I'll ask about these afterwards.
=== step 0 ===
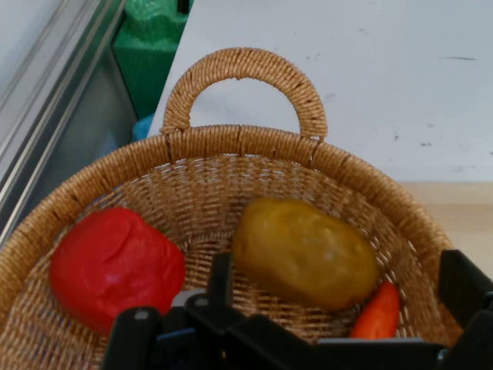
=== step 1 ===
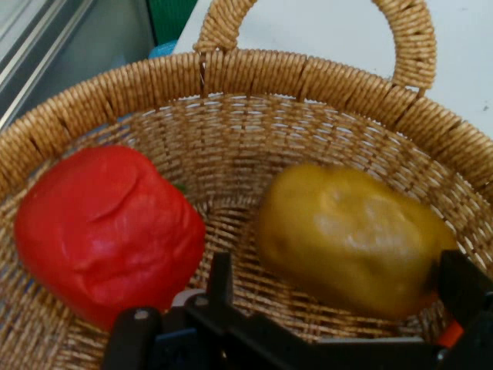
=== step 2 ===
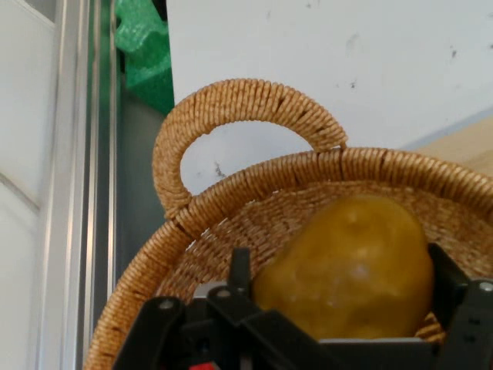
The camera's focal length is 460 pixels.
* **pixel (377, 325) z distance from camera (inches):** 6
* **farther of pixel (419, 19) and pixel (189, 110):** pixel (419, 19)
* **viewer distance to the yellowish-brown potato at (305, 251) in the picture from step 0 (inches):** 11
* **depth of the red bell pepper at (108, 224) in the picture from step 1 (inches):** 7
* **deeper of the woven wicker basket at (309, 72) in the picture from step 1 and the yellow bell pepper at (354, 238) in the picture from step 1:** woven wicker basket
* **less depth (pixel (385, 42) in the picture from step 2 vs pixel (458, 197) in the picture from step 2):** pixel (458, 197) in the picture from step 2
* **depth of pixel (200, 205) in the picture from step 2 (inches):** 10
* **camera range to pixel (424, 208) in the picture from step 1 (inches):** 8
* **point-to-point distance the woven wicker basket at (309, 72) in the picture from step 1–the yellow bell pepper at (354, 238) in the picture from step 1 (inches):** 3
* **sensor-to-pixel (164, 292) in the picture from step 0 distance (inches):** 11
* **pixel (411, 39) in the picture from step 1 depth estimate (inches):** 8
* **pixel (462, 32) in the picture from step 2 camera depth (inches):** 13
